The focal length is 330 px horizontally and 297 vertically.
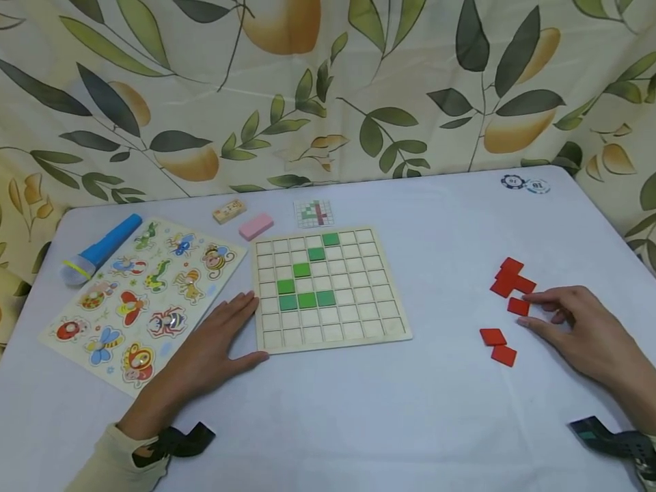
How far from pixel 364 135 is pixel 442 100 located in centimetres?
12.3

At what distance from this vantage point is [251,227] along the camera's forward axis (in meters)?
0.586

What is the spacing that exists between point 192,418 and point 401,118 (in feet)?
1.885

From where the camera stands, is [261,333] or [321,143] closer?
[261,333]

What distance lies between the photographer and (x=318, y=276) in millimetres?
537

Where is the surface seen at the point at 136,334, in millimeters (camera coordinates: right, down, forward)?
(-292, 152, 465)

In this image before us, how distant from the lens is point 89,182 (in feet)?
1.836

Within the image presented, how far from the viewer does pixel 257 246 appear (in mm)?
568

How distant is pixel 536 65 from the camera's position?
1.656 feet

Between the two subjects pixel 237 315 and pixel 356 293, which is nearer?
pixel 237 315

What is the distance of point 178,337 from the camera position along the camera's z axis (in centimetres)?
46.7

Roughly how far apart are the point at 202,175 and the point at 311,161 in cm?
20.6

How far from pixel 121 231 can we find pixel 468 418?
63.5 cm

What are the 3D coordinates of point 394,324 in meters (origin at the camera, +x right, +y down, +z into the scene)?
(0.094, 0.127, 0.496)

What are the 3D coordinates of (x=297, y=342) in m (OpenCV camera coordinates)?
(-0.045, 0.156, 0.472)

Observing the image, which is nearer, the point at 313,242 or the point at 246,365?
the point at 246,365

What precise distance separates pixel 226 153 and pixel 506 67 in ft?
1.422

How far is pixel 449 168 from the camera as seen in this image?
26.25 inches

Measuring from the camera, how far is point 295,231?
0.588 m

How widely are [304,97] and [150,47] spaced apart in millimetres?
212

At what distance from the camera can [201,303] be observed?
50.1cm

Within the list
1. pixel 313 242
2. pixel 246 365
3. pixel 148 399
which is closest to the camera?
pixel 148 399

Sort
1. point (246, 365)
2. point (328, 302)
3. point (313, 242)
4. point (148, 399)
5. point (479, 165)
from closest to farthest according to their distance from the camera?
1. point (148, 399)
2. point (246, 365)
3. point (328, 302)
4. point (313, 242)
5. point (479, 165)
